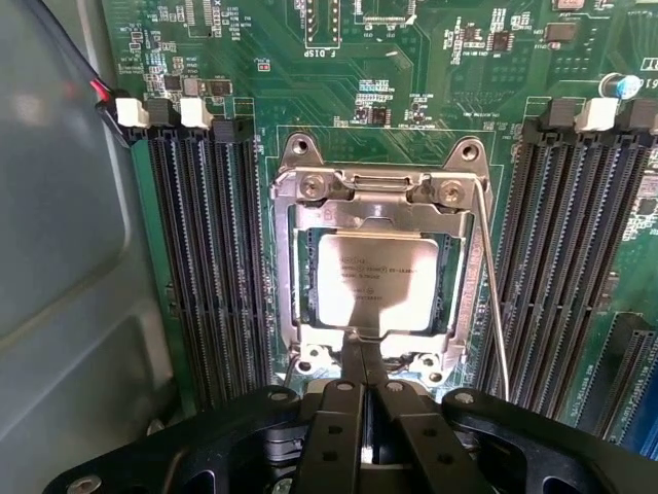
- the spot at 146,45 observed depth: 13.2 cm
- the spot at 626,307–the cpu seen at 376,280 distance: 9.5 cm
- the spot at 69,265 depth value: 12.5 cm
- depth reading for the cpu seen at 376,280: 14.9 cm
